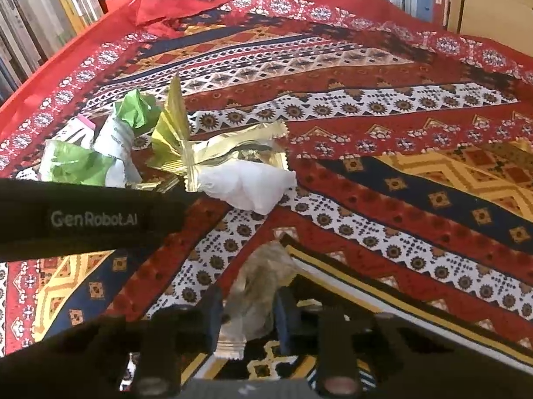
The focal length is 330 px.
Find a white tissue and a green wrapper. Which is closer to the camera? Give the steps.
White tissue: pixel (250, 186), depth: about 19.6 cm
Green wrapper: pixel (138, 109), depth: about 22.2 cm
Depths: 19.6 < 22.2
Answer: white tissue
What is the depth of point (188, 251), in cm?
20.8
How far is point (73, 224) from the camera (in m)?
0.082
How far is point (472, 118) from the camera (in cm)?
21.5
